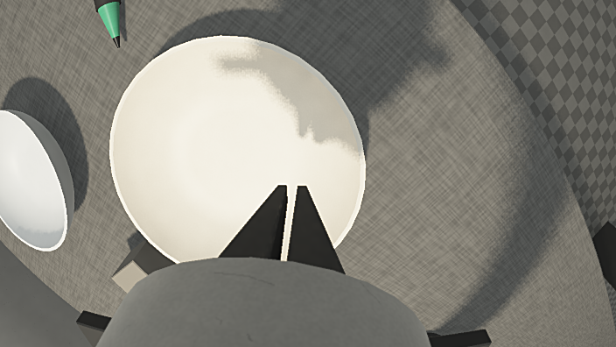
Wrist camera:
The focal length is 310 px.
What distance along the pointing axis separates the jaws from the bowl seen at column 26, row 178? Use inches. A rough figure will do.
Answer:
2 inches.
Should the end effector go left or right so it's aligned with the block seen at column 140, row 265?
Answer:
Left.
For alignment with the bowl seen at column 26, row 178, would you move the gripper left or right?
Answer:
Left.
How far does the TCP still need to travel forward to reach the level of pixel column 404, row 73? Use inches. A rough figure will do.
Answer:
2 inches.
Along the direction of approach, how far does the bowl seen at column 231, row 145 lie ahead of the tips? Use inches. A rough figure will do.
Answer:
2 inches.
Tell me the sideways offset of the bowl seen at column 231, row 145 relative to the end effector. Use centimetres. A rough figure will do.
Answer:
Left by 4 centimetres.
